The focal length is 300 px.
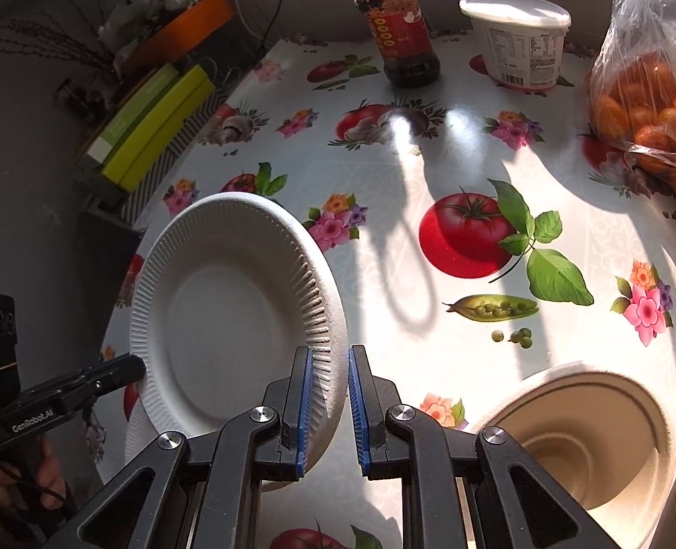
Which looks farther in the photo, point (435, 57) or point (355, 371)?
point (435, 57)

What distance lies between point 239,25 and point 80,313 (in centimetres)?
108.1

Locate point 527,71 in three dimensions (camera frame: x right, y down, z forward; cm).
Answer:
(18.9, -19.8, 20.0)

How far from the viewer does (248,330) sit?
0.507ft

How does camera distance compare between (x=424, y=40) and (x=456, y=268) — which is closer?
(x=456, y=268)

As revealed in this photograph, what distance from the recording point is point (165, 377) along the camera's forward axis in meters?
0.173

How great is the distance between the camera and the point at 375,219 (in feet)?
0.738

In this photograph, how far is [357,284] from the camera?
0.678 feet

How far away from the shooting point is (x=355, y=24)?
396mm

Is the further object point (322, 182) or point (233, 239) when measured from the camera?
point (322, 182)

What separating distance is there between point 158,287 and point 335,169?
0.603 feet

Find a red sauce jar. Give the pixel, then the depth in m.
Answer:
[391, 29], 0.219 m

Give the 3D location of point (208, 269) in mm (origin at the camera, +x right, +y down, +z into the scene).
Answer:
(-80, -3, 174)

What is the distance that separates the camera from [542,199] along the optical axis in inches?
6.88

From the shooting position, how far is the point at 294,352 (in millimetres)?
138

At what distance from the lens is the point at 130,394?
261mm

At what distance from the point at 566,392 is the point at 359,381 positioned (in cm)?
9.2

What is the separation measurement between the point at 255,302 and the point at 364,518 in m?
0.146

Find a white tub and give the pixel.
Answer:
(517,38)
